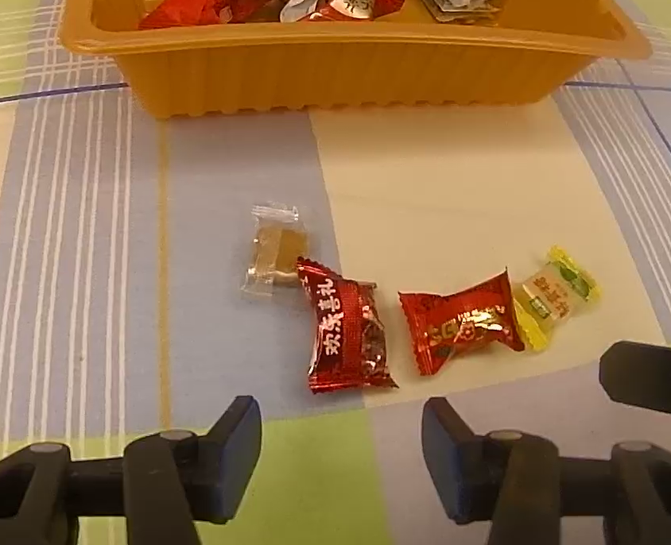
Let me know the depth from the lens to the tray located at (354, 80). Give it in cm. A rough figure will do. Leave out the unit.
26

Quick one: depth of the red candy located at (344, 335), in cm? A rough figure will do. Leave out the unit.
21

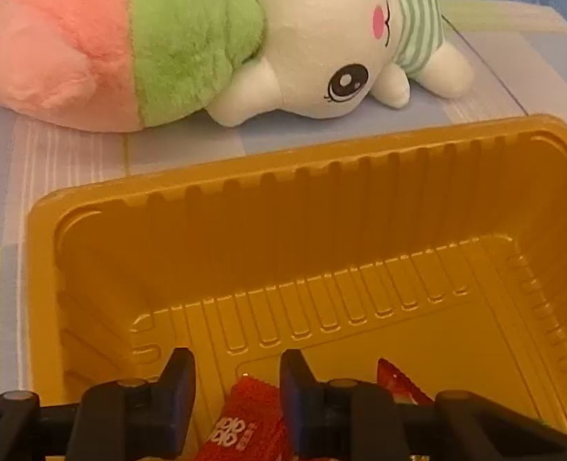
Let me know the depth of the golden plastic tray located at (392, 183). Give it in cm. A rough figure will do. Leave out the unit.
24

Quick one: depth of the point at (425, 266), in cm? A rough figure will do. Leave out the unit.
27

